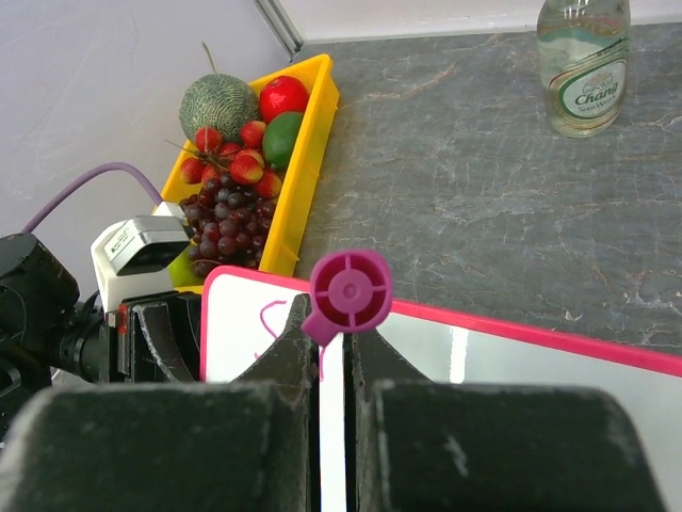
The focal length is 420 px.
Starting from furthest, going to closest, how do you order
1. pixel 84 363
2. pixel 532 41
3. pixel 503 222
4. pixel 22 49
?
pixel 22 49, pixel 532 41, pixel 503 222, pixel 84 363

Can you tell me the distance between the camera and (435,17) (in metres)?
0.596

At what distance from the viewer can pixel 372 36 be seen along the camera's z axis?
0.669 meters

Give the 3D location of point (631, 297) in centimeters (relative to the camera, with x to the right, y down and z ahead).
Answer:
(21.8, 3.0, 30.8)

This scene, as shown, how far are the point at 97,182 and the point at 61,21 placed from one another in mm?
224

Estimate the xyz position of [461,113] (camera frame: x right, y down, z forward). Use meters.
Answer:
(0.144, -0.167, 0.486)

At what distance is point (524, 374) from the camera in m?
0.161

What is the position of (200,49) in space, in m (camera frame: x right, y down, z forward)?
(-0.237, -0.354, 0.708)

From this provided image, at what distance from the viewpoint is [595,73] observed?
0.331 m

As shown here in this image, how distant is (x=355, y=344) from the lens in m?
0.109

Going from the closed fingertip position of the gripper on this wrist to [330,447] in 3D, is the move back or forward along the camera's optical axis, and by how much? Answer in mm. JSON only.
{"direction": "forward", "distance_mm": 66}

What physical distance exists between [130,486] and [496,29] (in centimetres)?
63.0

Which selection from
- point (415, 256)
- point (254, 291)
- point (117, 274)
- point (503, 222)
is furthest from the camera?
point (415, 256)

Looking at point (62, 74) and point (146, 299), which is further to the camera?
point (62, 74)

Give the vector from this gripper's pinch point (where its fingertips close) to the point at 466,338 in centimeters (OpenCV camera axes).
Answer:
(5.6, 1.7, 2.7)

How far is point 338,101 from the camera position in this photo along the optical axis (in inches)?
24.33

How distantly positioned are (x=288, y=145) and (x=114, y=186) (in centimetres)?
33.4

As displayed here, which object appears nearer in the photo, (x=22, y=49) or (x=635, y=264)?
(x=635, y=264)

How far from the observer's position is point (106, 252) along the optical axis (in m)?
0.286

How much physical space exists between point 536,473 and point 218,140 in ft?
1.920

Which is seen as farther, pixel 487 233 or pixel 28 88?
pixel 28 88

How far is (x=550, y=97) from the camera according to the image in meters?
0.371

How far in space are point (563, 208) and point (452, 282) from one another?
117mm

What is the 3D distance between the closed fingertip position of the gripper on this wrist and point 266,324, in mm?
112

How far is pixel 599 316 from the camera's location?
31.1cm

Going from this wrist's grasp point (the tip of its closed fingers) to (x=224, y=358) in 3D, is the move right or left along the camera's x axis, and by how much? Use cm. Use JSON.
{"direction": "left", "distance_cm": 7.4}

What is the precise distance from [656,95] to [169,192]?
0.587m
